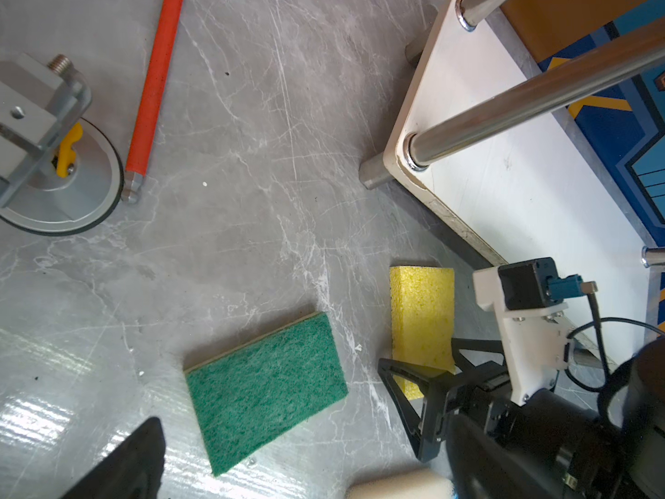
<question>fingertips to the green sponge at <270, 383>, forward component along the gripper's pointing direction only? Report lengths in centimetres.</question>
<answer>Roughly 10.0 cm.</answer>
